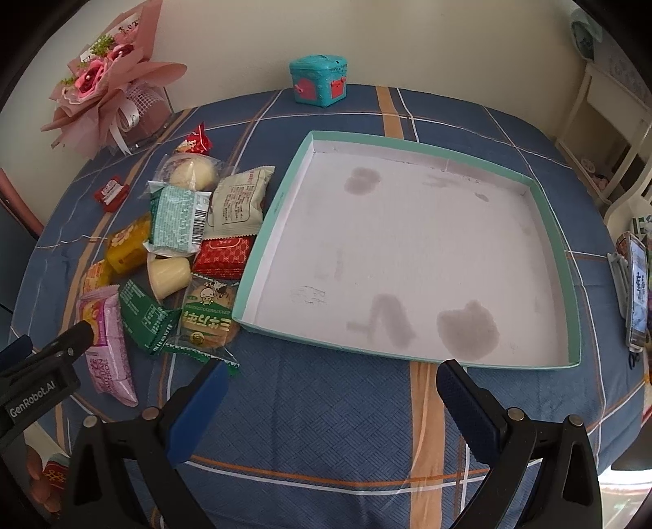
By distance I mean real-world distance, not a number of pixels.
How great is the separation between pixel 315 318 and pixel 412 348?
0.252ft

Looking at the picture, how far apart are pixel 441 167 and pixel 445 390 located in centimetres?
25.7

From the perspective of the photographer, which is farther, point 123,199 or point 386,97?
point 386,97

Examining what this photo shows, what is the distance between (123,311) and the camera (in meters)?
0.17

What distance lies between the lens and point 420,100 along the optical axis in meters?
0.35

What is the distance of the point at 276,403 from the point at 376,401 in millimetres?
70

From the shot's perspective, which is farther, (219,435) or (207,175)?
(207,175)

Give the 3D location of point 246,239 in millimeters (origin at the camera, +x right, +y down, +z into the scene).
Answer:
(-75, -42, 213)

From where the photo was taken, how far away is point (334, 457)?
0.14 m

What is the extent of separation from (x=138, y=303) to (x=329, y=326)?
0.17m

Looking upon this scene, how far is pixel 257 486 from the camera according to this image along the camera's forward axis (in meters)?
0.13

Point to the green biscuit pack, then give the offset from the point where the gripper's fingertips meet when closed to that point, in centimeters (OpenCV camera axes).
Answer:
(208,322), offset (-9.2, -1.0, 4.1)

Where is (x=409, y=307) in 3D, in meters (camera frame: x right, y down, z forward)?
(0.062, 0.016, 0.188)

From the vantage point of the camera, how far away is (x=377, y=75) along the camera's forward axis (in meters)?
0.36

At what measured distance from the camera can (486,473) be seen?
12.5cm

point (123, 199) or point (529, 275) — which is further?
point (123, 199)

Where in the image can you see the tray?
(542,204)

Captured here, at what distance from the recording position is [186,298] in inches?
7.13

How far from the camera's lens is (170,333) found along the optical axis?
0.607ft
